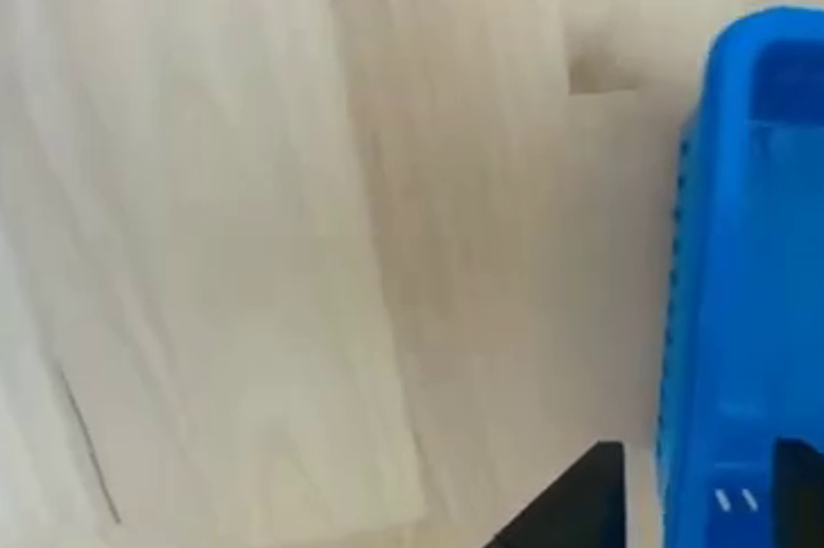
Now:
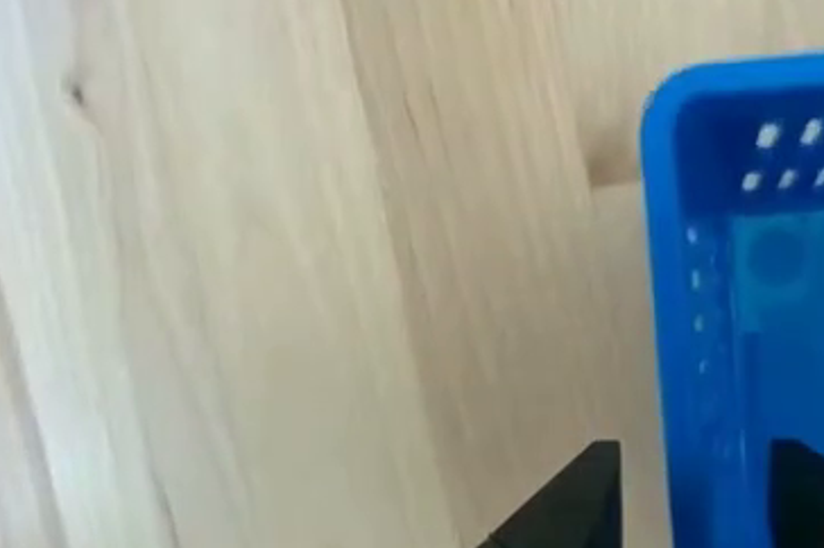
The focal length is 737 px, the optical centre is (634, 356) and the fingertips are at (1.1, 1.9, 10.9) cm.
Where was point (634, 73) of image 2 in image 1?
out of view
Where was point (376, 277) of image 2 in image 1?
[332, 155]
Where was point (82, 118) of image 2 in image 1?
out of view
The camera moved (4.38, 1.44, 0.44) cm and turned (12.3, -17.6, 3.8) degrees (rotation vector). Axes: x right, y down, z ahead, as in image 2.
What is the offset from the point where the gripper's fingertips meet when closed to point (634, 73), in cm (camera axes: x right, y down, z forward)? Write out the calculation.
Same point in image 1: out of view, so can't triangulate
Depth ≈ 16.1 cm
Right of the camera = (x − centre x) × depth ÷ focal length = (634 − 634) × 16.1 ÷ 737 = 0.0 cm
Down from the camera = (y − centre y) × depth ÷ focal length = (73 − 356) × 16.1 ÷ 737 = -6.2 cm
From the fingertips = (right, down, depth) − fingertips = (0.0, -6.2, 16.1) − (1.1, 1.9, 10.9) = (-1.1, -8.1, 5.2) cm
Is that point where the fingertips would close? no
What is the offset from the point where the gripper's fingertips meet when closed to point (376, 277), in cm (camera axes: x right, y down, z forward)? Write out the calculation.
Same point in image 1: (332, 155)
Lens distortion: small
Corrected for the turn = (332, 155) rotated by (-12.3, 17.6, -3.8) degrees = (573, 338)
Disparity in x = 573 − 376 = 197 px
Pixels from centre = 573 − 634 = -61 px
Depth = (focal length × move right − pixels from centre × move ahead) ÷ disparity = (737 × 4.38 − (-61) × 0.44) ÷ 197 = (3228.06 − (-26.84)) ÷ 197 = 3254.9 ÷ 197 = 16.5 cm
Right of the camera = (x − centre x) × depth ÷ focal length = (376 − 634) × 16.5 ÷ 737 = -5.8 cm
Down from the camera = (y − centre y) × depth ÷ focal length = (277 − 356) × 16.5 ÷ 737 = -1.8 cm
From the fingertips = (right, down, depth) − fingertips = (-5.8, -1.8, 16.5) − (1.1, 1.9, 10.9) = (-6.9, -3.7, 5.6) cm
Is that point where the fingertips would close? no
